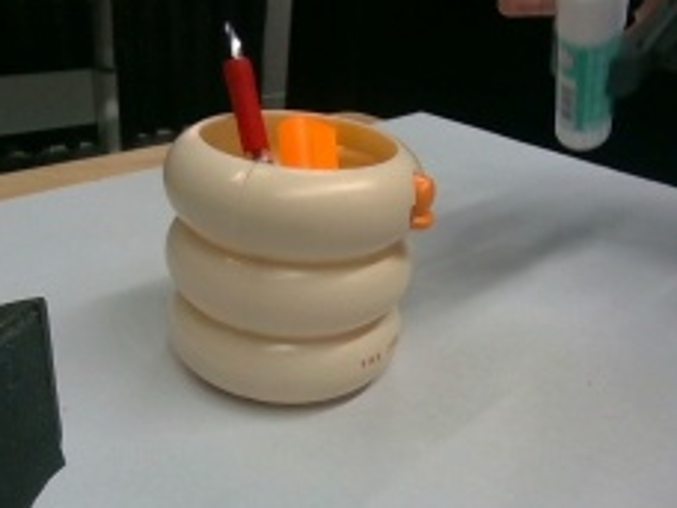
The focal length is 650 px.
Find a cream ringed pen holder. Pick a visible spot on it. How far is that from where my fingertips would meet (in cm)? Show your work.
Where the fingertips would meet: at (366, 344), depth ~ 11.4 cm
Cream ringed pen holder: at (286, 236), depth ~ 22.4 cm
Forward = object depth - fingertip depth = 22.4 - 11.4 = 11.0 cm
Right of the fingertips ~ -1.8 cm
Down from the fingertips ~ -3.0 cm
Distance = sqrt(forward**2 + right**2 + down**2) = sqrt(11.0**2 + (-1.8)**2 + (-3.0)**2) = 11.5 cm
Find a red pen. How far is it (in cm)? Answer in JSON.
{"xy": [239, 72], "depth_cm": 26.5}
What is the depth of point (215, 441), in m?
0.25
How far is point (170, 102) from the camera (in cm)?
244.6
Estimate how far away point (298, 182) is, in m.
0.22
